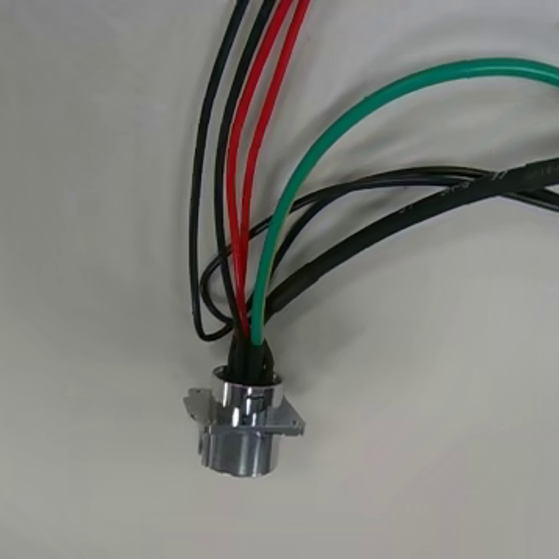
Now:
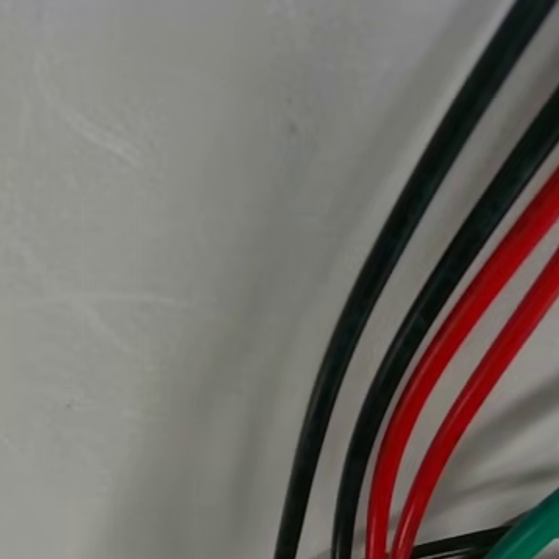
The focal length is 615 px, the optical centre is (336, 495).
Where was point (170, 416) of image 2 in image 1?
[151, 190]
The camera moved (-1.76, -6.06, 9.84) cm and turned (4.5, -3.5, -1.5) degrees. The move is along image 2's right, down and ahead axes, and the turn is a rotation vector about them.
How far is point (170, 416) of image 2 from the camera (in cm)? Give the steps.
Match in image 1: (151, 190)
Lens distortion: small
Corrected for the turn = (151, 190) rotated by (-4.5, 3.5, 1.5) degrees = (204, 248)
Shift in y = 248 − 416 = -168 px
Pixels from centre = 248 − 495 = -247 px
Depth = (focal length × move down − pixels from centre × move ahead) / shift = (615 × (-6.06) − (-247) × 9.84) / (-168) = (-3726.9 − (-2430.48)) / (-168) = -1296.42 / (-168) = 7.7 cm
